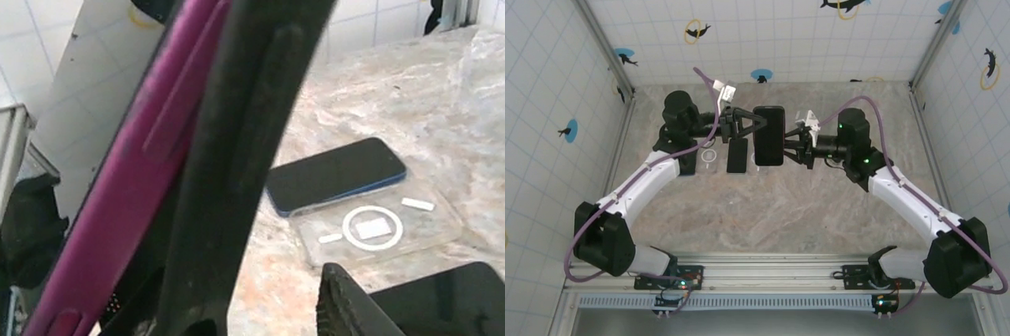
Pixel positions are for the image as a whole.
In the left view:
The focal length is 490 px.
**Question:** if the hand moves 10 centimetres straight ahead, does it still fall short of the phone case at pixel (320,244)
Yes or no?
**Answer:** yes

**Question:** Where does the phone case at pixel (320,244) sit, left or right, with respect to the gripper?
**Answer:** right

